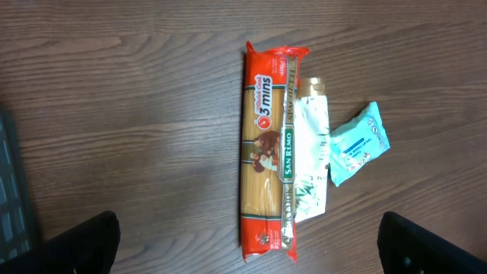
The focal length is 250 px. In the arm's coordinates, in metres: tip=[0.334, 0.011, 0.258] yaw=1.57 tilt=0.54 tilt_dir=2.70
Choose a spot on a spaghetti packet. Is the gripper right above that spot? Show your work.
Spaghetti packet: at (268, 227)
Where the gripper would land: (197, 165)
Offset right in the picture: about 0.094 m
Offset up in the picture: about -0.083 m
Picture right, in the arm's axes = (cos(yaw), sin(yaw)) = (cos(1.57), sin(1.57)) = (0.001, 1.000)
Picture up, in the arm's axes = (-sin(yaw), cos(yaw)) = (-1.000, 0.001)
Move = offset right * picture right + offset up * picture up = 0.094 * (0.001, 1.000) + (-0.083) * (-1.000, 0.001) = (0.083, 0.094) m
Target = tip + move = (0.334, 0.011) + (0.083, 0.094) = (0.417, 0.105) m
Distance to move = sqrt(0.083^2 + 0.094^2) = 0.125 m
Lined up (within 0.02 m)? 0.125 >= 0.02, so no
